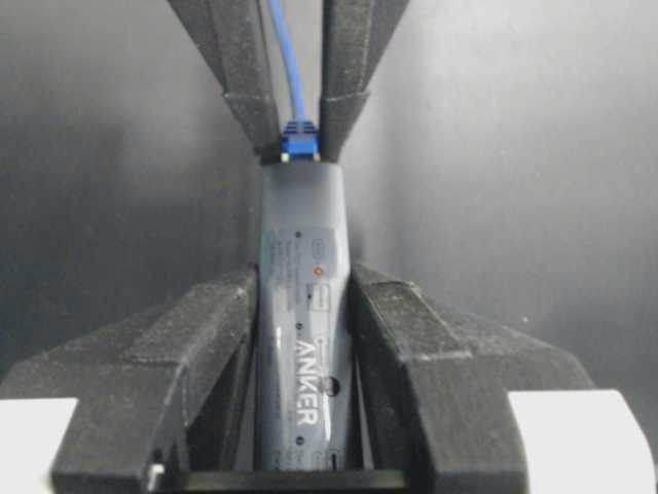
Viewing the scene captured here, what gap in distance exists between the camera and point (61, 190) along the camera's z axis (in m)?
0.177

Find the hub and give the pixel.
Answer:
(303, 310)
